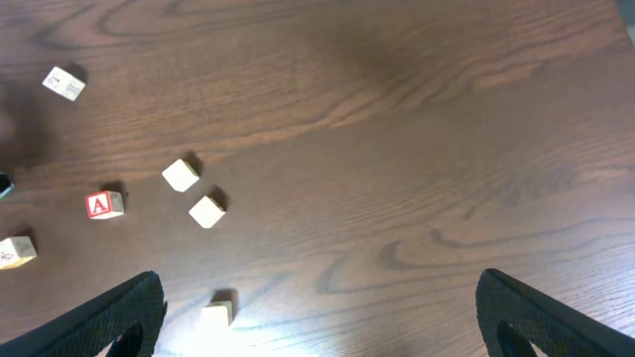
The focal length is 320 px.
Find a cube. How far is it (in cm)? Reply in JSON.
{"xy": [104, 202], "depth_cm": 41.6}
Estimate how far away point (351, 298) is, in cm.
43.5
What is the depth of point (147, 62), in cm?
47.8
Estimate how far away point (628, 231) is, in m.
0.458
